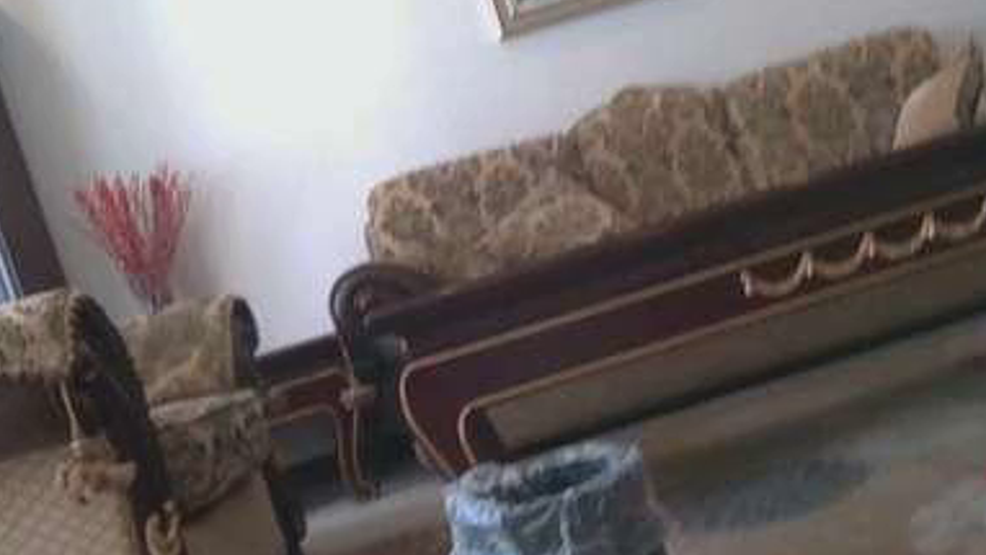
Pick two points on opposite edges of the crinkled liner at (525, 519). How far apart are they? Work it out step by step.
Actual size: about 21.2 cm
Edge pixels: (453, 531), (649, 499)
Size in pixels = sqrt((649 - 453)^2 + (531 - 499)^2) = 199 px
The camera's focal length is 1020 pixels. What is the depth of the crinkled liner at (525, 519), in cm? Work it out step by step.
Distance = focal length * actual size / size in pixels = 1020 * 21.2 / 199 = 108.7 cm
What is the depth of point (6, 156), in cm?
357.4
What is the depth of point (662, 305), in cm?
172.6
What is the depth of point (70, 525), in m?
1.497
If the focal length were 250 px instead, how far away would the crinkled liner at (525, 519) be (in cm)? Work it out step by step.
Distance = focal length * actual size / size in pixels = 250 * 21.2 / 199 = 26.6 cm
